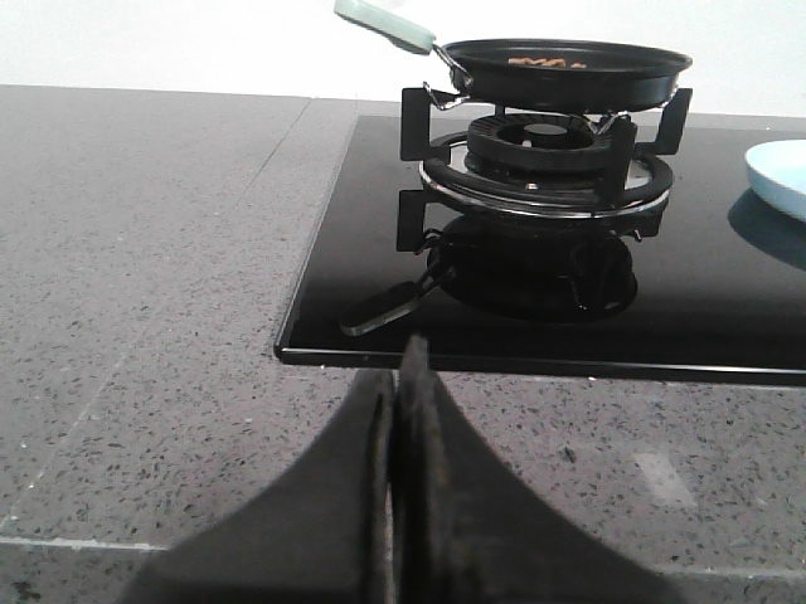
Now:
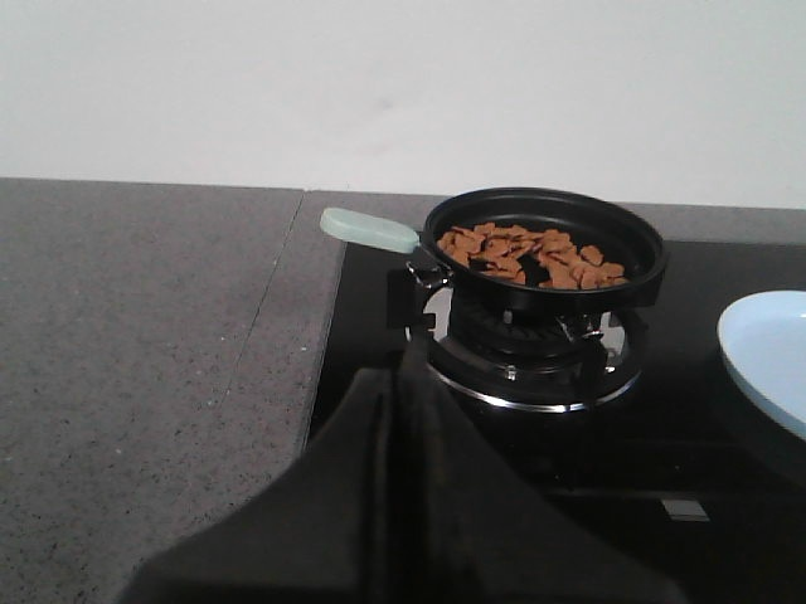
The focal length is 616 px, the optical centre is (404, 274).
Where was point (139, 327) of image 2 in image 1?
[141, 170]
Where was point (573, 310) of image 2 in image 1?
[599, 98]
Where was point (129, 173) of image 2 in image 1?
[133, 81]
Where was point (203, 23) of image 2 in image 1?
out of view
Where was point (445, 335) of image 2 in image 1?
[460, 167]
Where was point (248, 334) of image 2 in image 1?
[255, 176]
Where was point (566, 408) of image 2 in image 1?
[589, 215]
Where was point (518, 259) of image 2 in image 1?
hidden
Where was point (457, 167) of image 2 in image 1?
hidden
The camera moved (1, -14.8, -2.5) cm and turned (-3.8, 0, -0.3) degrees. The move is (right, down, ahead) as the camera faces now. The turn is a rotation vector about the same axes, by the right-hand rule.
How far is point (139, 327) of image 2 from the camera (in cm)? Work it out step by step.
In image 1: (141, 170)
Lens distortion: small
Without the rotation = (141, 170) rotated by (3.8, 0, 0.3) degrees = (138, 126)
Disparity in y = 126 − 327 = -201 px
Pixels from centre = 126 − 274 = -148 px
Depth = (focal length × move down − pixels from centre × move ahead) ÷ disparity = (616 × (-14.8) − (-148) × (-2.5)) ÷ (-201) = (-9116.8 − 370) ÷ (-201) = -9486.8 ÷ (-201) = 47.2 cm
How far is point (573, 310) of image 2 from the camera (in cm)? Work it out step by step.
In image 1: (599, 98)
Lens distortion: small
Without the rotation = (599, 98) rotated by (3.8, 0, 0.3) degrees = (604, 54)
Disparity in y = 54 − 310 = -256 px
Pixels from centre = 54 − 274 = -220 px
Depth = (focal length × move down − pixels from centre × move ahead) ÷ disparity = (616 × (-14.8) − (-220) × (-2.5)) ÷ (-256) = (-9116.8 − 550) ÷ (-256) = -9666.8 ÷ (-256) = 37.8 cm
